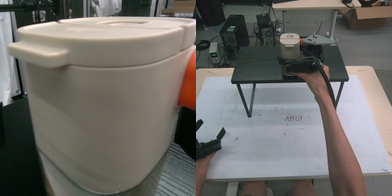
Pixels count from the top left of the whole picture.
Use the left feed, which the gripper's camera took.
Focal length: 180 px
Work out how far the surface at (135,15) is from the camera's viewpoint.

~213.4 centimeters.

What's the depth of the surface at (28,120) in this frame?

~23.4 centimeters.

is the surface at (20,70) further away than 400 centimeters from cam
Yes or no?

No.

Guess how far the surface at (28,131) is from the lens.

~21.3 centimeters.

